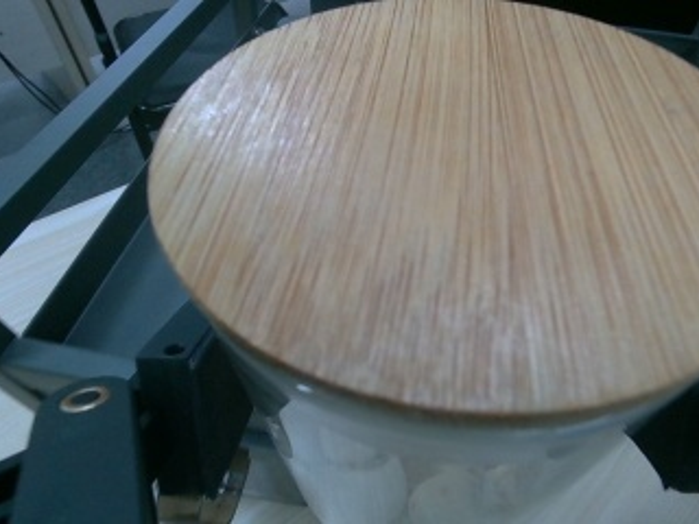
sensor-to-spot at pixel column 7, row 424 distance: 27.8 cm
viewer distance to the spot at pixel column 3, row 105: 143.5 cm
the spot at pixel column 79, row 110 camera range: 20.4 cm
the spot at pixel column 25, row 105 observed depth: 146.2 cm
